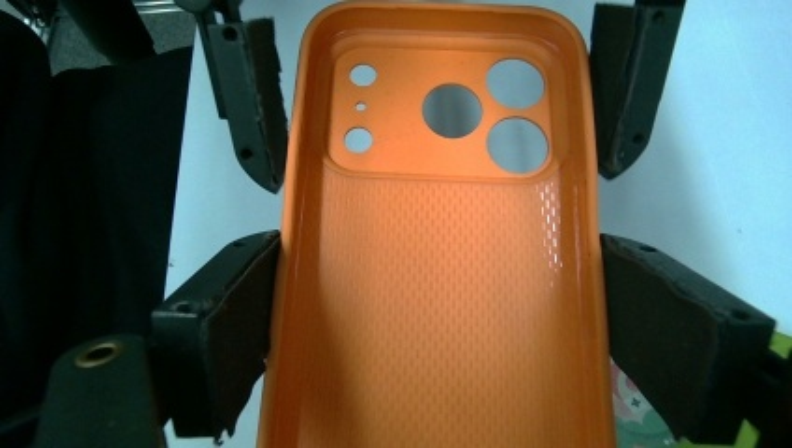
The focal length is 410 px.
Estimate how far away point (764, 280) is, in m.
0.172
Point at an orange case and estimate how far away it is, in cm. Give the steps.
Position in the image: (441, 340)
Edge pixels: (282, 225), (596, 225)
Size in pixels = 596 − 282 = 314 px
Physical size ≈ 6.6 cm
Depth = focal length × physical size / size in pixels = 410 × 6.6 / 314 = 8.6 cm
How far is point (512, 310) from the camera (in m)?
0.087
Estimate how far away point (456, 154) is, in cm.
9.6
